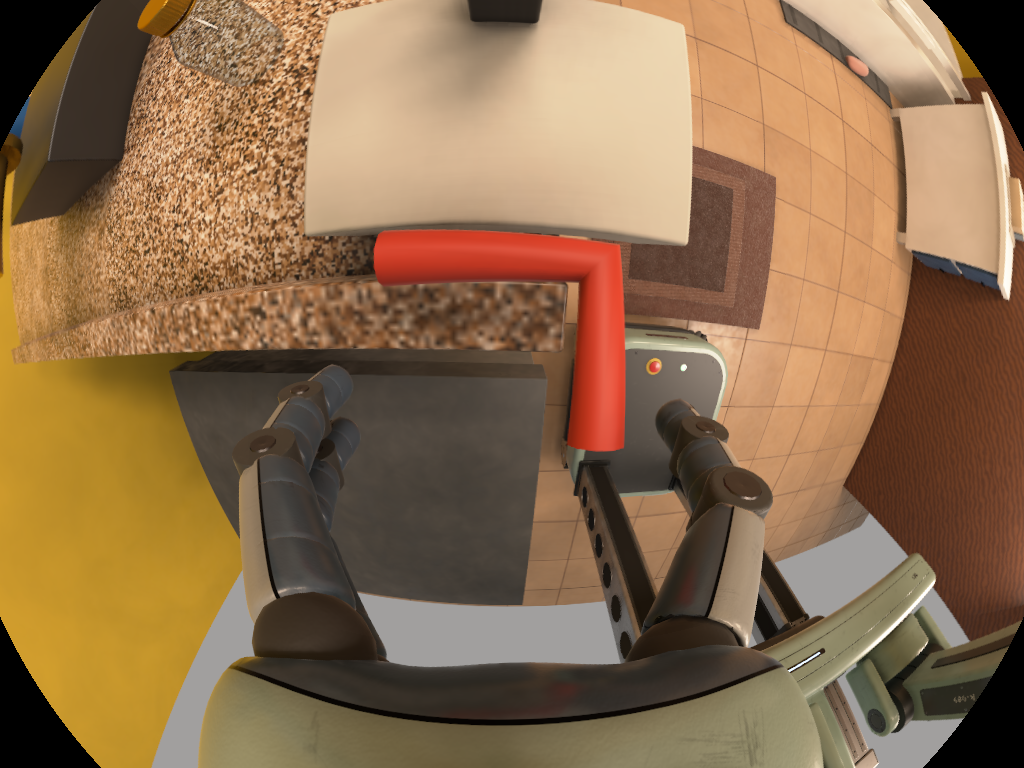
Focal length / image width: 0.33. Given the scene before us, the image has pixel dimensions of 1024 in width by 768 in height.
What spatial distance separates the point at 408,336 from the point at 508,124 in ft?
0.297

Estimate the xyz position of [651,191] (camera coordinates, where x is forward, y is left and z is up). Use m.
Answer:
(0.096, -0.048, 0.066)

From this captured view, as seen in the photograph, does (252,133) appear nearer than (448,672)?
No

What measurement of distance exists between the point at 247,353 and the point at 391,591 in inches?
24.64

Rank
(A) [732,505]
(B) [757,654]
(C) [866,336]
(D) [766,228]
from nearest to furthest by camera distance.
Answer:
1. (B) [757,654]
2. (A) [732,505]
3. (D) [766,228]
4. (C) [866,336]

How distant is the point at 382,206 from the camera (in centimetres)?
9.7

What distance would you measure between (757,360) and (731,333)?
21.0cm

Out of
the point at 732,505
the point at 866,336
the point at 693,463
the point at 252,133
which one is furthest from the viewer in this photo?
the point at 866,336

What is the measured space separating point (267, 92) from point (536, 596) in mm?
2166

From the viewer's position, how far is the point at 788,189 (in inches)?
34.47

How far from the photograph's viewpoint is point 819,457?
1.424 m

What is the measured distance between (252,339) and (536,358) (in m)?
1.036

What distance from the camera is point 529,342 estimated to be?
0.138 meters

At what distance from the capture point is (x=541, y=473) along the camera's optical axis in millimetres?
1339

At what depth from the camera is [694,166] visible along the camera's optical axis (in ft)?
2.815

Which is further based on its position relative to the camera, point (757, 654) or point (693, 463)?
point (693, 463)

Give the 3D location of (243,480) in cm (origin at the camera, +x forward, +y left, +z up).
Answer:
(5.4, 5.7, -2.1)

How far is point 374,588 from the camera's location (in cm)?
66.2

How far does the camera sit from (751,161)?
2.780 feet

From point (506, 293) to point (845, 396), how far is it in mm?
2217

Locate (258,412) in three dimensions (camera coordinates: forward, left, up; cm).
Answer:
(47.0, 43.7, -4.9)

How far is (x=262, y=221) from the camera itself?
0.136m

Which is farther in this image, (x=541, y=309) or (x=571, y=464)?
(x=571, y=464)
